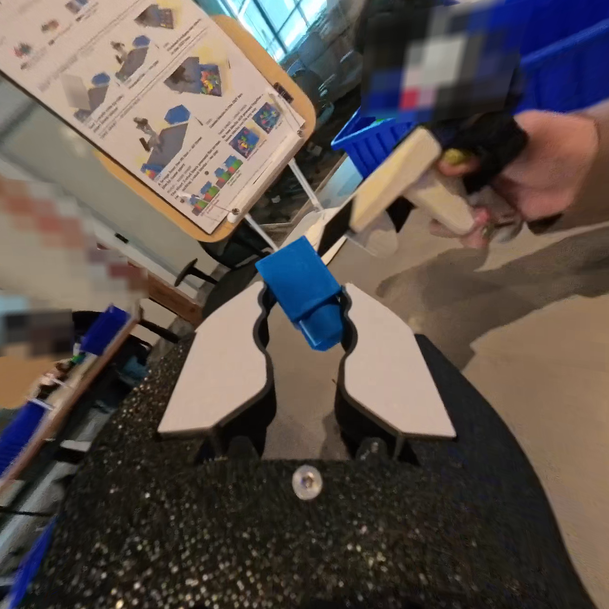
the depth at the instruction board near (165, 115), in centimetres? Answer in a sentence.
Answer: The camera is 40.7 centimetres from the instruction board near (165, 115).
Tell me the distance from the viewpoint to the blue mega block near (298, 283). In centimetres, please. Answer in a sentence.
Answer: The camera is 13.3 centimetres from the blue mega block near (298, 283).
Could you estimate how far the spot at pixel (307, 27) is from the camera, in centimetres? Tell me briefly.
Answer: About 369.2 centimetres from the camera.
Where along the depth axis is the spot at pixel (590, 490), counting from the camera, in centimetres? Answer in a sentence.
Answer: The camera is 14.8 centimetres from the spot at pixel (590, 490).
